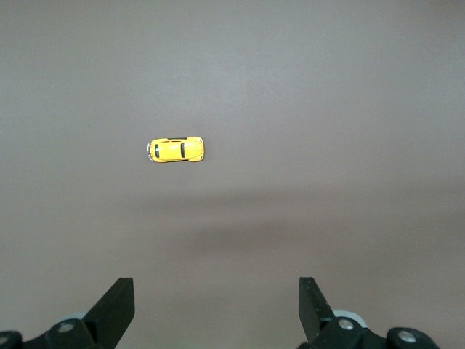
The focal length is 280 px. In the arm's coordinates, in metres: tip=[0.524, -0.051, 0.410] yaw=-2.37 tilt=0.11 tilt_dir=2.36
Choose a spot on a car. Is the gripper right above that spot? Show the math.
Car: at (163, 149)
Where the gripper would land: (229, 168)
Offset right in the image ≈ -0.123 m
Offset up in the image ≈ 0.044 m
Image right, in the arm's axes = (cos(yaw), sin(yaw)) = (cos(-2.37), sin(-2.37)) = (-0.717, -0.697)
Image up, in the arm's axes = (-sin(yaw), cos(yaw)) = (0.697, -0.717)
Move = offset right × image right + offset up × image up = -0.123 × (-0.717, -0.697) + 0.044 × (0.697, -0.717) = (0.119, 0.054) m
Target = tip + move = (0.524, -0.051) + (0.119, 0.054) = (0.643, 0.003) m
Length of the move = √(0.119² + 0.054²) = 0.131 m
Lined up (within 0.02 m)? 0.131 ≥ 0.02, so no
